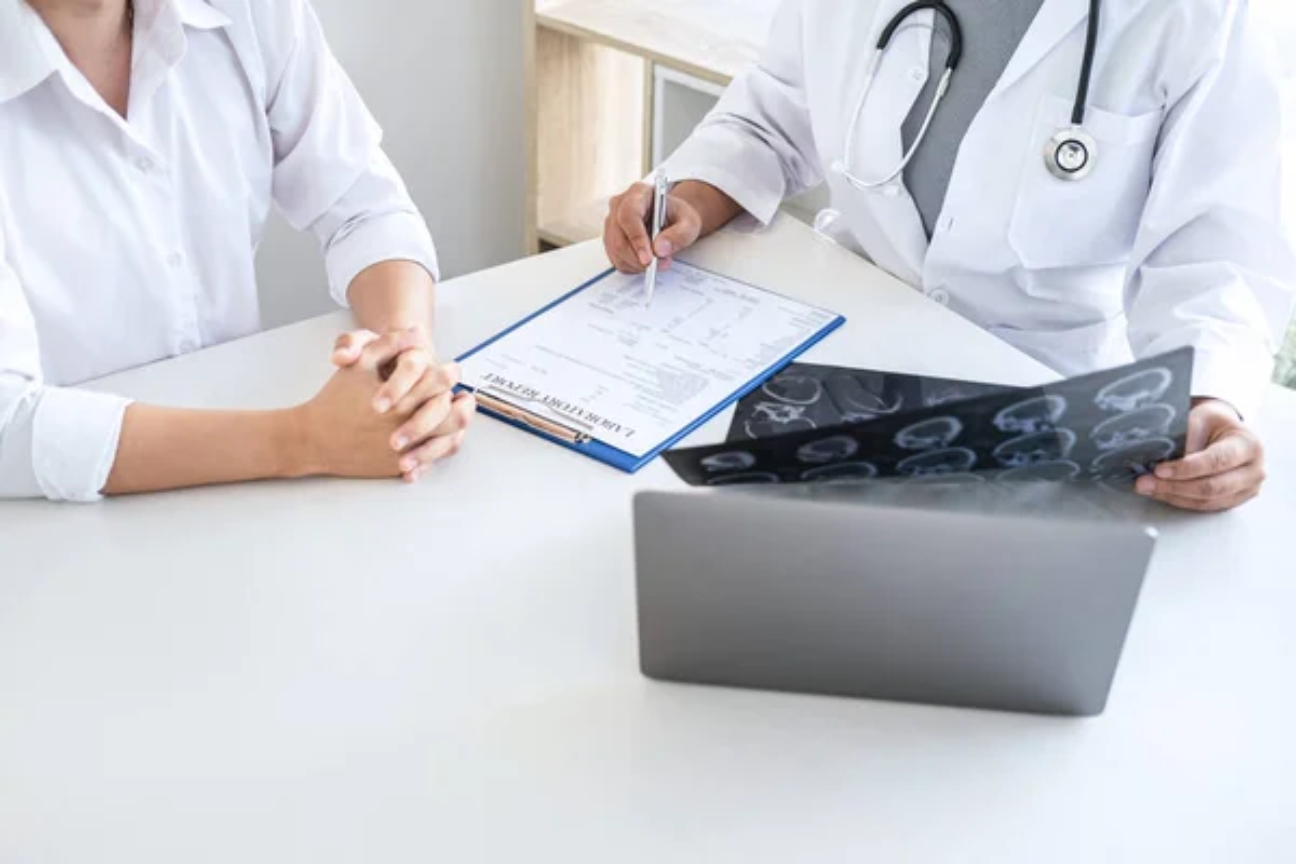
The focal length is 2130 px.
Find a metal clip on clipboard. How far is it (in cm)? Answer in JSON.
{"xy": [532, 417], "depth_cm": 164.6}
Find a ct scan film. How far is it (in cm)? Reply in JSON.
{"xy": [951, 430], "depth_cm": 143.6}
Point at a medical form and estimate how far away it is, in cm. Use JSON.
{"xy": [644, 353], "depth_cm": 172.8}
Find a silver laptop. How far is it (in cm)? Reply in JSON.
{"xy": [886, 601], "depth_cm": 136.0}
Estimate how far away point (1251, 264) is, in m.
1.72
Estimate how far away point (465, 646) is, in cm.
143.9
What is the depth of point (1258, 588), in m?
1.50
